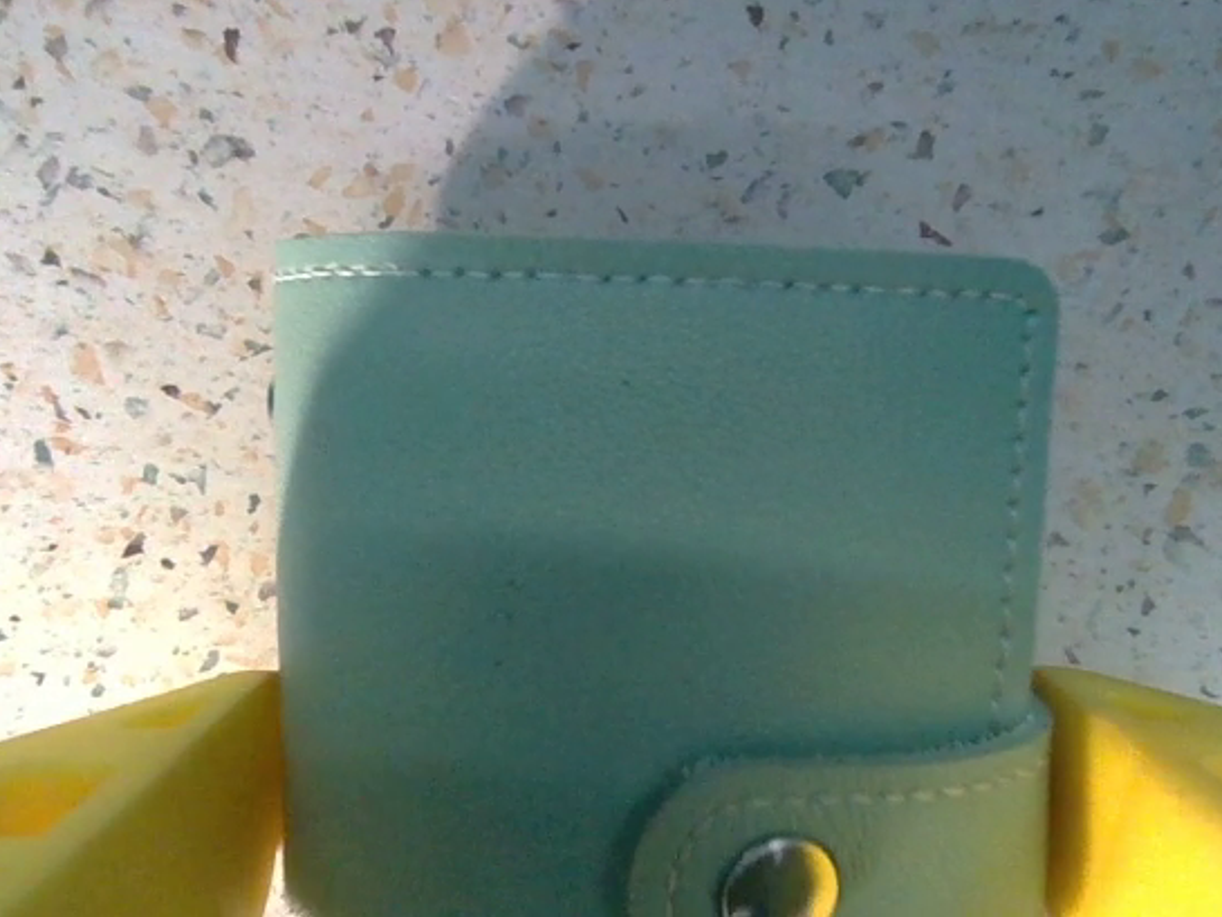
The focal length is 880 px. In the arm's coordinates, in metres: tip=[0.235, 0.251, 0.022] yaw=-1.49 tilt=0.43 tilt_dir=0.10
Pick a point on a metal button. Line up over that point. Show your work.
Metal button: pixel (781, 877)
Where the gripper would land: (650, 718)
Offset right in the image ≈ 0.011 m
Offset up in the image ≈ -0.007 m
Image right, in the arm's axes = (cos(yaw), sin(yaw)) = (cos(-1.49), sin(-1.49)) = (0.081, -0.997)
Image up, in the arm's axes = (-sin(yaw), cos(yaw)) = (0.997, 0.081)
Move = offset right × image right + offset up × image up = 0.011 × (0.081, -0.997) + (-0.007) × (0.997, 0.081) = (-0.006, -0.012) m
Goal = tip + move = (0.235, 0.251) + (-0.006, -0.012) = (0.229, 0.239) m
Distance to move = √((-0.006)² + (-0.012)²) = 0.013 m
Lined up before the move (within 0.02 m)? 0.013 < 0.02, so yes
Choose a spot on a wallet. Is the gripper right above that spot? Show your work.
Wallet: pixel (662, 534)
Where the gripper would land: (650, 718)
Offset right in the image ≈ 0.001 m
Offset up in the image ≈ 0.023 m
Image right, in the arm's axes = (cos(yaw), sin(yaw)) = (cos(-1.49), sin(-1.49)) = (0.081, -0.997)
Image up, in the arm's axes = (-sin(yaw), cos(yaw)) = (0.997, 0.081)
Move = offset right × image right + offset up × image up = 0.001 × (0.081, -0.997) + 0.023 × (0.997, 0.081) = (0.023, 0.001) m
Goal = tip + move = (0.235, 0.251) + (0.023, 0.001) = (0.258, 0.252) m
Distance to move = √(0.023² + 0.001²) = 0.023 m
Lined up (within 0.02 m)? 0.023 ≥ 0.02, so no
